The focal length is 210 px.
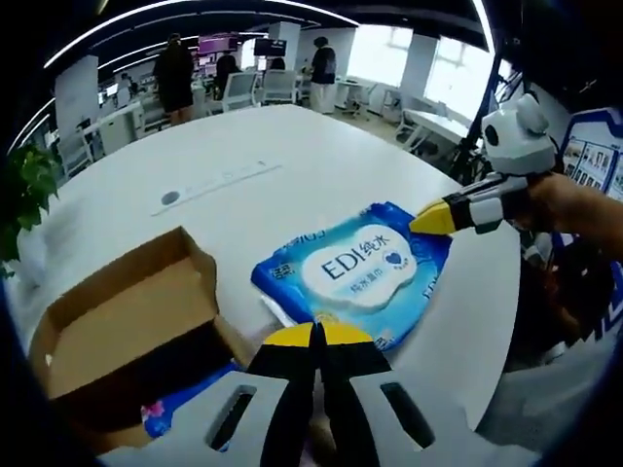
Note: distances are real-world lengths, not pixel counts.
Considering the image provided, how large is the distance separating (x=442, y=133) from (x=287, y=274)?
207.6cm

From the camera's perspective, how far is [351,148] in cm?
55.7

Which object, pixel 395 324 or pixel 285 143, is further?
pixel 285 143

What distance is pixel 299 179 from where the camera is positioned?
0.400 meters

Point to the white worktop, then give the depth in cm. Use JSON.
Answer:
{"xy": [321, 165], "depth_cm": 45.2}

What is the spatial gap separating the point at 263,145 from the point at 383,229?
43.5cm

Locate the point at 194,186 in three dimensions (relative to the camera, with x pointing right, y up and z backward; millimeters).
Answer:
(-248, 91, -349)

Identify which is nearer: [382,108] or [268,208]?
[268,208]

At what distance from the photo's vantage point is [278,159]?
45.3cm

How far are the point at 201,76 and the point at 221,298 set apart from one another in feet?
12.266

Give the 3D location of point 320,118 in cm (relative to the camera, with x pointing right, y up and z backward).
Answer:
(0.7, 48.0, -77.6)

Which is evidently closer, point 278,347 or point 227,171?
point 278,347

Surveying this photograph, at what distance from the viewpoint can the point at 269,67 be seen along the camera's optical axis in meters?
2.597

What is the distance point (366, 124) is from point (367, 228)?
417.2 centimetres

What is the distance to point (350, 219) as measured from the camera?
20.2cm

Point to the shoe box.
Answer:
[127, 336]

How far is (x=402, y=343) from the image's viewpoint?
0.643 ft

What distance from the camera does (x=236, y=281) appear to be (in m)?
0.229

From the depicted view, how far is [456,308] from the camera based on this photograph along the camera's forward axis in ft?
0.761
